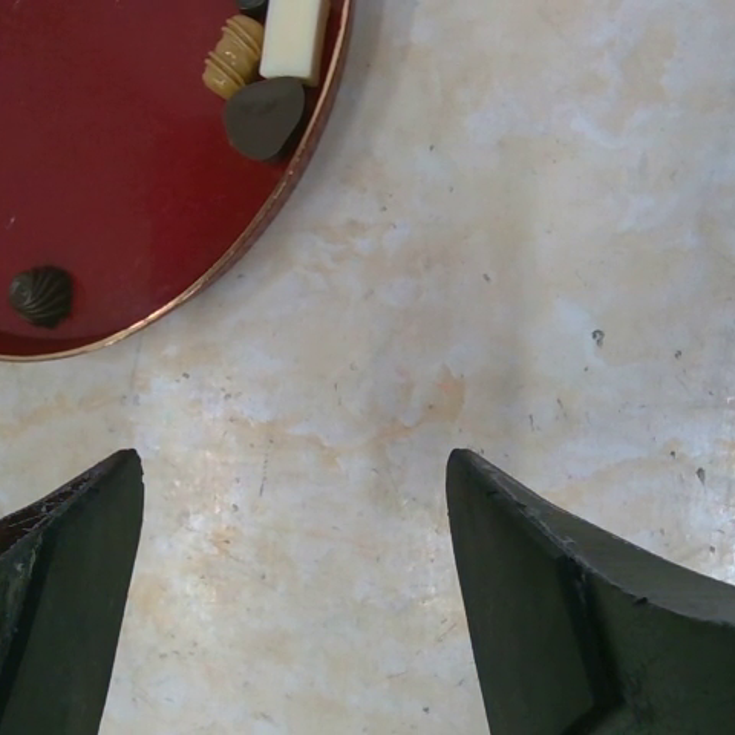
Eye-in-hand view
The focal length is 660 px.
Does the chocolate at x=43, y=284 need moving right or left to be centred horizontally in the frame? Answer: right
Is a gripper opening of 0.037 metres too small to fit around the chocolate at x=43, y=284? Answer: No.
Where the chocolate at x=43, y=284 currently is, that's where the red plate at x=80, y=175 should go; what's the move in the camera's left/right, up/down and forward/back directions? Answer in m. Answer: left by 0.013, down by 0.052 and back by 0.009
